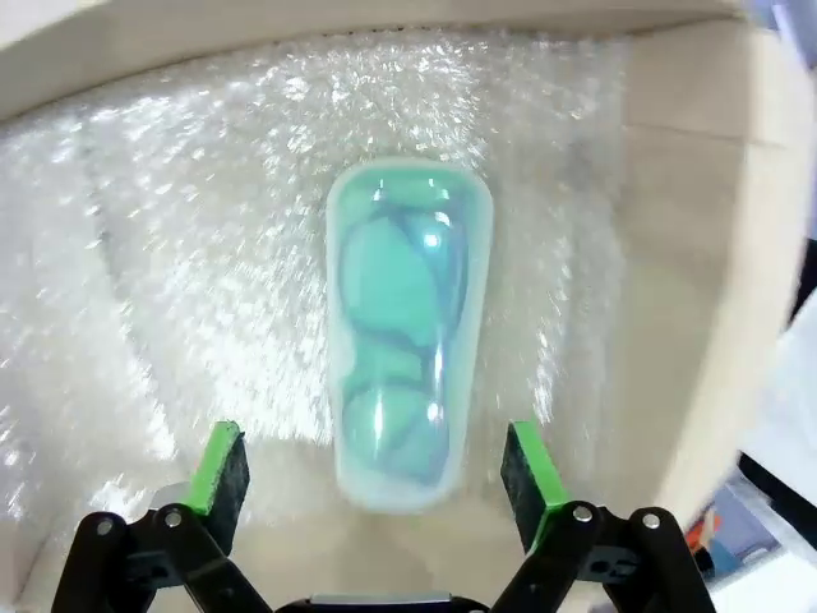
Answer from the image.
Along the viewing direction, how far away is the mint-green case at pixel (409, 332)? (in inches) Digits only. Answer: 7
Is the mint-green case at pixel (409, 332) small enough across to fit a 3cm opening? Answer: no
